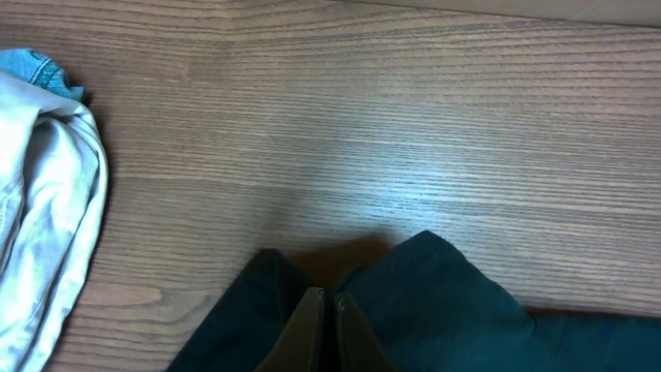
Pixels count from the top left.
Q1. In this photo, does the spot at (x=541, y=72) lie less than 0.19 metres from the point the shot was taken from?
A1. no

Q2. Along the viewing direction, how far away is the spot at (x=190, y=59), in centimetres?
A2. 28.2 centimetres

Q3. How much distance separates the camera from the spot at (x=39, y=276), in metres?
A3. 0.239 metres

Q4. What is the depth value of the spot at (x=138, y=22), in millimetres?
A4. 285 millimetres

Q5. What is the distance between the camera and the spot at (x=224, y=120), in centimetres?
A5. 27.8 centimetres

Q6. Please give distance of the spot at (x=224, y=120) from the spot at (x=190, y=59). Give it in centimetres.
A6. 6.1 centimetres

